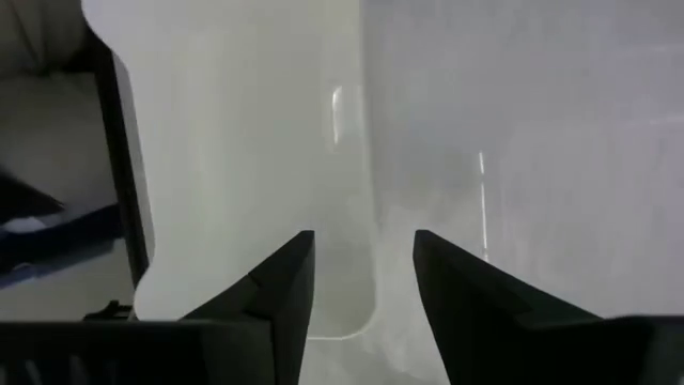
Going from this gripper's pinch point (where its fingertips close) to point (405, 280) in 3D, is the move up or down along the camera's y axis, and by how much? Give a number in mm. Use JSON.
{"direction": "down", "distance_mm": 45}

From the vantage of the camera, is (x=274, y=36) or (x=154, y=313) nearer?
(x=274, y=36)

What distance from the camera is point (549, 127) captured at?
0.22 meters

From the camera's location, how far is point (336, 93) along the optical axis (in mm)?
240

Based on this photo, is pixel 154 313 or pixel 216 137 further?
pixel 154 313

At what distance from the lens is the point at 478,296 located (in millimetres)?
69

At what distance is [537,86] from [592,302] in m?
0.15

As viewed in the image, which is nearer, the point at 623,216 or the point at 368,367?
the point at 623,216

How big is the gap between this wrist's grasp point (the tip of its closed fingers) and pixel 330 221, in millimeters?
146

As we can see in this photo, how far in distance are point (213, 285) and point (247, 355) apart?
0.25 meters

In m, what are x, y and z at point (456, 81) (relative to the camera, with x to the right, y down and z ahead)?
(0.076, -0.071, 0.225)

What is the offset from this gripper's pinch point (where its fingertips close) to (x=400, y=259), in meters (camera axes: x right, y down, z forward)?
(0.033, 0.030, 0.140)

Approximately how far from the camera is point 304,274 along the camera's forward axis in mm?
83

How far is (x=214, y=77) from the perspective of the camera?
25.1 cm

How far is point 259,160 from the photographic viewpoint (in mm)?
256

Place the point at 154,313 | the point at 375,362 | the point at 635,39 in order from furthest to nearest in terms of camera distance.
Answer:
the point at 154,313 > the point at 375,362 > the point at 635,39

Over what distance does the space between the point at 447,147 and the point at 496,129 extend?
0.03 m

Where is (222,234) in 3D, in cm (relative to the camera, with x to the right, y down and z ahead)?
(-9.0, 3.3, 26.9)

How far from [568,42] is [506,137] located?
6.6 centimetres

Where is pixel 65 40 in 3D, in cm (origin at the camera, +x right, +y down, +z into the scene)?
(-21.2, -11.7, 26.8)

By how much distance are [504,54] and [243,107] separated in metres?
0.18

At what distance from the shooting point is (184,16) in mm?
248

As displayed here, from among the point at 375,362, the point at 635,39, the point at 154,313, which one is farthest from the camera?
the point at 154,313

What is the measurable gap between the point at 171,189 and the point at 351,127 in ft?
0.49

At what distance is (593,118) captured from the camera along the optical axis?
0.21m

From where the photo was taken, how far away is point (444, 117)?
0.23 m

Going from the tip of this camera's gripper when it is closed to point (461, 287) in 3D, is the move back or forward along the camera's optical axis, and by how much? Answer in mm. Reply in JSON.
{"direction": "back", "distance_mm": 34}
